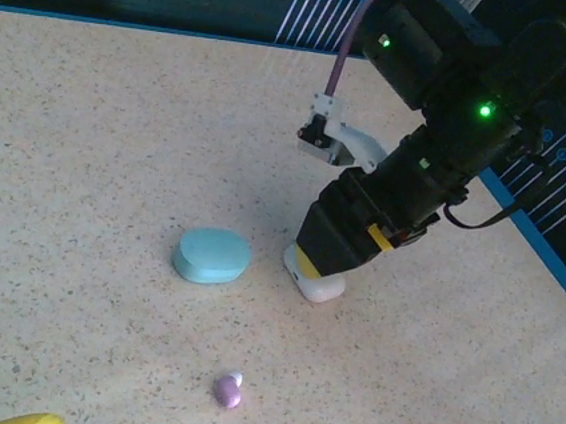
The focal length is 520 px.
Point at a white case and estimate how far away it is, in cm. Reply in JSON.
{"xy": [321, 286], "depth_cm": 44.5}
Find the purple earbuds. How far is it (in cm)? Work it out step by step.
Location: (227, 390)
Edge pixels: (227, 374), (227, 408)
Apparent span = 408 − 374 = 34 px
Real span ≈ 2.3 cm
Depth = focal length × real span ÷ apparent span = 520 × 2.3 ÷ 34 = 35.2 cm
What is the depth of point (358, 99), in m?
0.721
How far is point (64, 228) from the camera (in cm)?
38.0
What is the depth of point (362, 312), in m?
0.483
